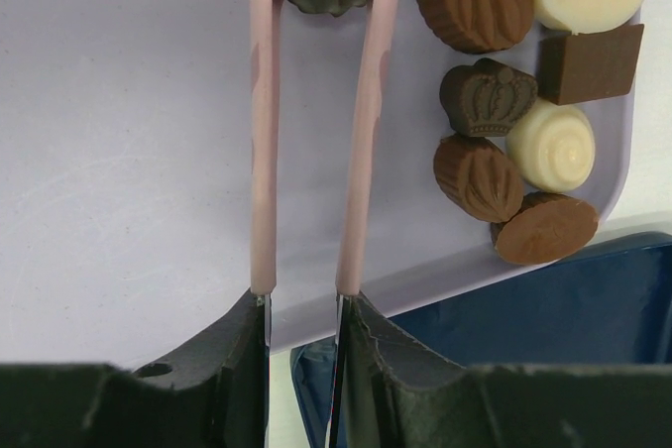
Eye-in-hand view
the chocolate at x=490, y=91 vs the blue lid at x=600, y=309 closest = The chocolate
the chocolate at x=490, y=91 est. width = 1 inch
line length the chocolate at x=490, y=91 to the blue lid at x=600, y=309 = 5 inches
